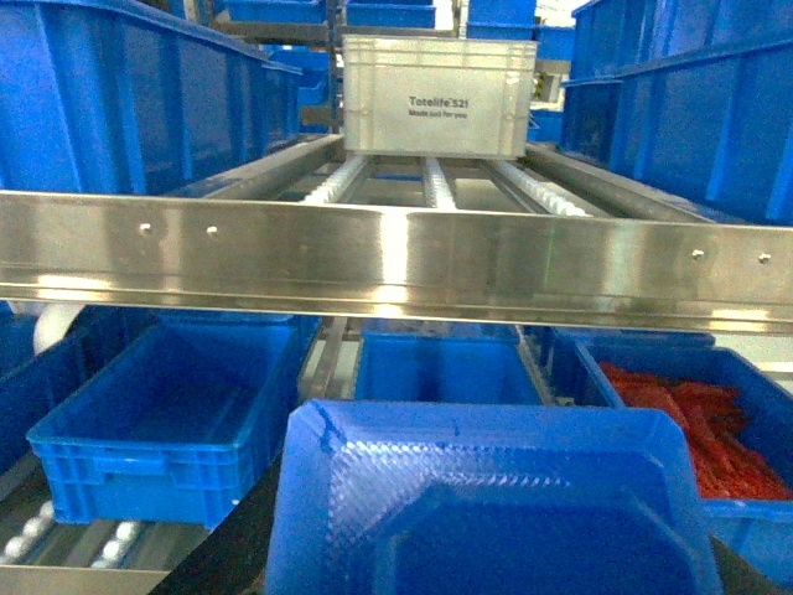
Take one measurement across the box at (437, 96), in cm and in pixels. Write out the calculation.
Physical size ≈ 36.3 cm
Edges: (345, 93), (529, 100)
Size in pixels = sqrt((529 - 345)^2 + (100 - 93)^2) = 184 px
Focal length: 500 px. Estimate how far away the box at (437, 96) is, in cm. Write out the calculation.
Depth = focal length * physical size / size in pixels = 500 * 36.3 / 184 = 98.6 cm
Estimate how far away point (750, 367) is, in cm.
101.9
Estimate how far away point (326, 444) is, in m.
0.071
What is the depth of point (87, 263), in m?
0.429
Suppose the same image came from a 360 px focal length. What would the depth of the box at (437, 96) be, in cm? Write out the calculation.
Depth = focal length * physical size / size in pixels = 360 * 36.3 / 184 = 71.0 cm
